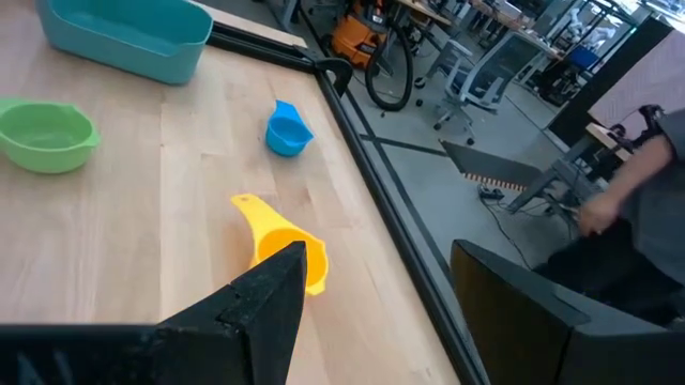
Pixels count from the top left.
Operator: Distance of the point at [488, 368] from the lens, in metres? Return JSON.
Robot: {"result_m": 0.085}
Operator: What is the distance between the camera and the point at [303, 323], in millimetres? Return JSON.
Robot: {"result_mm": 343}
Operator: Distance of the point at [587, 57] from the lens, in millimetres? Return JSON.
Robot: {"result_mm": 4237}
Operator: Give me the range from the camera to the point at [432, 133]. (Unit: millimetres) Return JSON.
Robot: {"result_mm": 3043}
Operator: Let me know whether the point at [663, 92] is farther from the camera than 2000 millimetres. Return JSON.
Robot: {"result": true}
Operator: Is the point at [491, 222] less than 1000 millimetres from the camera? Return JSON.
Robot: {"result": false}
